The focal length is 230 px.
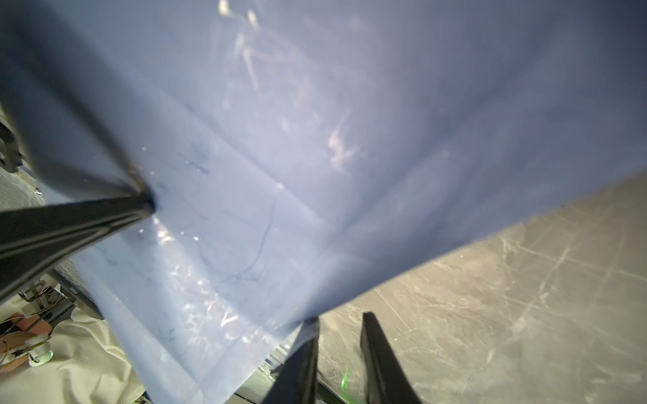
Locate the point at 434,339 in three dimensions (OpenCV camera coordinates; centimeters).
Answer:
(8.4, 11.9, 19.8)

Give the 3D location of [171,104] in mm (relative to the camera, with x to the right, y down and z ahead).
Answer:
(-40, -20, 54)

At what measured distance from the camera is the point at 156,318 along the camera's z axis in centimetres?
12.4

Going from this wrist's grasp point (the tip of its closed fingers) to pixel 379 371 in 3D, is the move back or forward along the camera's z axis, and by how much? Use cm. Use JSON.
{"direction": "back", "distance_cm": 2.8}

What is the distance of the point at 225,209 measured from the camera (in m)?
0.072

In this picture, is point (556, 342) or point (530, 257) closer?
point (530, 257)

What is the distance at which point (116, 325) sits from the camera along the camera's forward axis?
0.144 m

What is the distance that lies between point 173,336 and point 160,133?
116 mm

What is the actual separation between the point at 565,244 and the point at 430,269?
0.235ft

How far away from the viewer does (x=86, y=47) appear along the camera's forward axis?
5.3 cm

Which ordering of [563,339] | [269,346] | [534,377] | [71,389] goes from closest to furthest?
[269,346] → [563,339] → [534,377] → [71,389]

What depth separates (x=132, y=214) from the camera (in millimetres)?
78

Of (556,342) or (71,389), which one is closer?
(556,342)

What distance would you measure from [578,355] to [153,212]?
26.7 cm

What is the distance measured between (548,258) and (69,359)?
117.1 centimetres

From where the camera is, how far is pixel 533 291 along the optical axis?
14.0 centimetres

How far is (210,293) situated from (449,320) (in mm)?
173

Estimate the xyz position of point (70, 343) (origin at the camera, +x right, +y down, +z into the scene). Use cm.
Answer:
(-84.0, 43.3, 70.6)

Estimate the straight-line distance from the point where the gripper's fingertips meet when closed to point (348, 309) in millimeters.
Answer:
133

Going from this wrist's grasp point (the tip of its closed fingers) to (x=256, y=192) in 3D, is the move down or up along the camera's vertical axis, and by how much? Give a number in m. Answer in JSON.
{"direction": "up", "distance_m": 0.051}

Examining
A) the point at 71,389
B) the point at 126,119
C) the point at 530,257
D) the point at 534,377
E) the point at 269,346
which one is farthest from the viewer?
the point at 71,389

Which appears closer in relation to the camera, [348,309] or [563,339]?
[563,339]

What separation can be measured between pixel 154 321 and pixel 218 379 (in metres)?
0.047

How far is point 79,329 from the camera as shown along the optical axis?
2.403 feet

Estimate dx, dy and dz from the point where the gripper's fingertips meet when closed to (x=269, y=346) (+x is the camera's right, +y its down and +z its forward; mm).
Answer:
(-32, 17, 13)

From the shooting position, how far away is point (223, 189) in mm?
66

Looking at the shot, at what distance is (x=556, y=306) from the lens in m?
0.141
